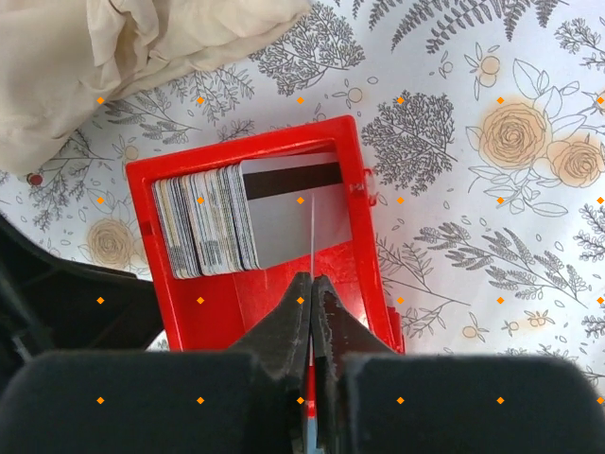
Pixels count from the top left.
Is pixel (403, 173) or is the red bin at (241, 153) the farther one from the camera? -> Pixel (403, 173)
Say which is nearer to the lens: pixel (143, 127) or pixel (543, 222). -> Pixel (543, 222)
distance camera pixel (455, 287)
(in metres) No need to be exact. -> About 0.26 meters
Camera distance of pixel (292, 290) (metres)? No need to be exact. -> About 0.12 meters
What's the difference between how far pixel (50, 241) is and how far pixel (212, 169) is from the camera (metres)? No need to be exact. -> About 0.12 meters
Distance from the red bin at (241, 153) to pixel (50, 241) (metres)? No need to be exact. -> About 0.22 meters
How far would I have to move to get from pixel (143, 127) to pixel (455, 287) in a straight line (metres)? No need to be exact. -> About 0.24 meters
